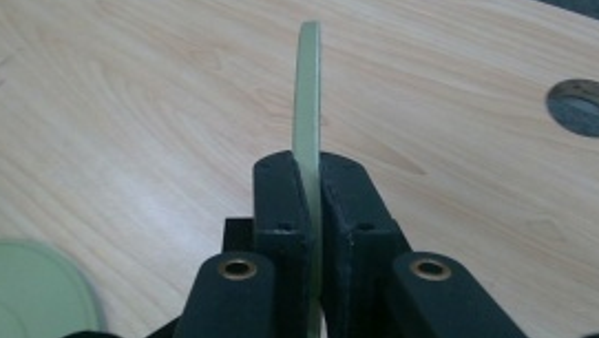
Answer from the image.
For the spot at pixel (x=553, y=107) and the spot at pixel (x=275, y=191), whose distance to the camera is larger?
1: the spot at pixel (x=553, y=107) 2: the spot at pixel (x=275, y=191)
1: the spot at pixel (x=553, y=107)
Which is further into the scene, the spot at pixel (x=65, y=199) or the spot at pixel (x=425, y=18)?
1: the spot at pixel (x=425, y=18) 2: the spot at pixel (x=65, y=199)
1: the spot at pixel (x=425, y=18)
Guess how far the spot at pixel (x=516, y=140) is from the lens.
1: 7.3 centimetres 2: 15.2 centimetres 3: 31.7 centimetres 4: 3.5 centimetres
3: 31.7 centimetres
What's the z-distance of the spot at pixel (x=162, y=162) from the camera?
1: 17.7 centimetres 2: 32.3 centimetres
2: 32.3 centimetres
